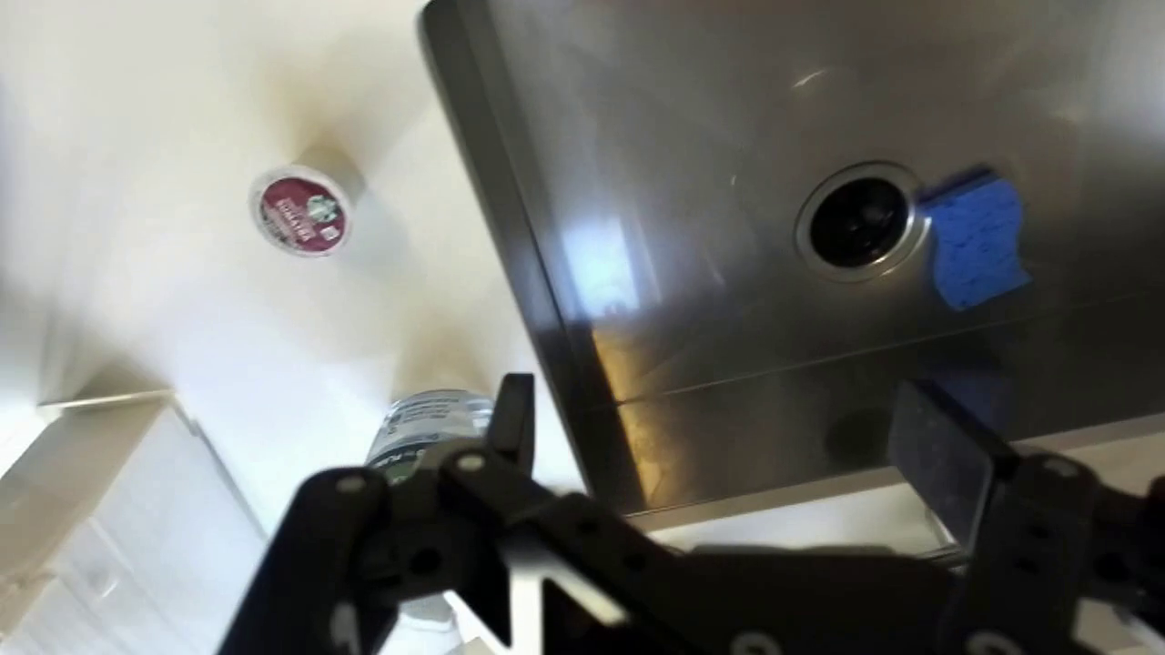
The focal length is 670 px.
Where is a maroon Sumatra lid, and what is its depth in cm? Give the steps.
Location: (297, 196)
Edges: (252, 211), (349, 211)
Size in pixels = 349 − 252 = 97 px
Real size ≈ 4.5 cm
Distance = focal length × real size / size in pixels = 670 × 4.5 / 97 = 31.1 cm
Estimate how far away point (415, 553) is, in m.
0.11
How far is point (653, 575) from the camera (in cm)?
8.3
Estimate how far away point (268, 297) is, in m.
0.41
